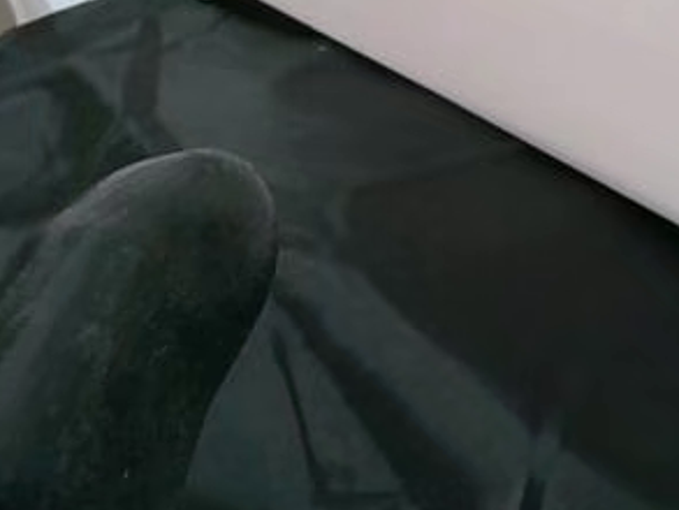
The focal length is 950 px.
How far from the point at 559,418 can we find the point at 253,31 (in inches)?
11.68

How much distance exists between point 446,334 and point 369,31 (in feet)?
0.642

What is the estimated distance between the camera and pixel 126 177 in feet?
0.283

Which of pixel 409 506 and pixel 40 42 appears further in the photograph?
pixel 40 42

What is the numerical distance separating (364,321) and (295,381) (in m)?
0.029

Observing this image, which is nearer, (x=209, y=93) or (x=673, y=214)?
(x=673, y=214)

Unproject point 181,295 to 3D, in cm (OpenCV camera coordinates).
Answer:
(-1.2, 0.3, 7.9)

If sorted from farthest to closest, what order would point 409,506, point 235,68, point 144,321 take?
point 235,68 → point 409,506 → point 144,321

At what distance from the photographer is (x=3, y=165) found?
404 millimetres

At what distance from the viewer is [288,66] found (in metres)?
0.434

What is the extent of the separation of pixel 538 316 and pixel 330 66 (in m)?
0.200

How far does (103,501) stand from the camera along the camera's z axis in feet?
0.225

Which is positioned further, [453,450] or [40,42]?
[40,42]

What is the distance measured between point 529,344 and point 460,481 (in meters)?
0.048

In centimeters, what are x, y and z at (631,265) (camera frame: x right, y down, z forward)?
(8.7, 0.3, 27.4)

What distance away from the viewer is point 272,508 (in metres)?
0.234

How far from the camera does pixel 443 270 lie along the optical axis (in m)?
0.293

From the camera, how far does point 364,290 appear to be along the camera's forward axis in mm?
293

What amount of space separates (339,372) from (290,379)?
0.013 meters

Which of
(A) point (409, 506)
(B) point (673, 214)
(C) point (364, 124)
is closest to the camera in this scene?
(A) point (409, 506)

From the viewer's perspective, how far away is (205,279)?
0.082 m

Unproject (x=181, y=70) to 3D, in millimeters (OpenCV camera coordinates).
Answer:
(-73, -86, 445)

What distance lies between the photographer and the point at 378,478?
0.768 feet
